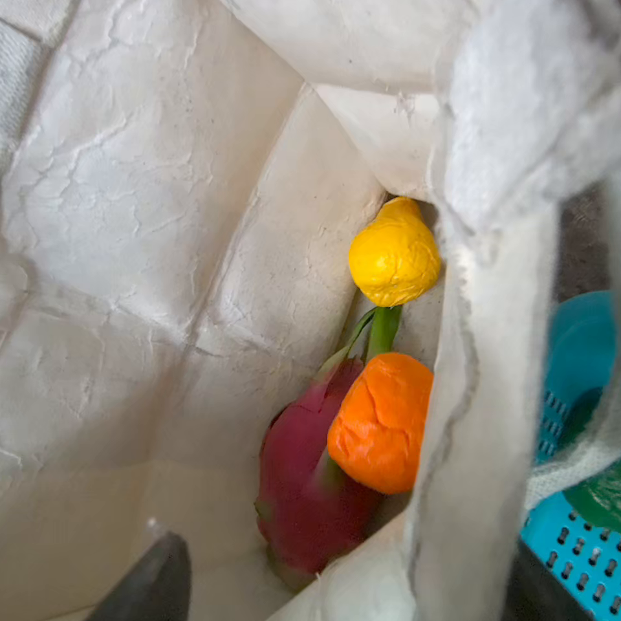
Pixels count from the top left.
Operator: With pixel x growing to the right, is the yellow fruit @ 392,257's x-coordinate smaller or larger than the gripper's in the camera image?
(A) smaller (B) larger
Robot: B
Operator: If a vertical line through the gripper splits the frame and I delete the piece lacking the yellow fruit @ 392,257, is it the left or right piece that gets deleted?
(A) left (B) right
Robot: A
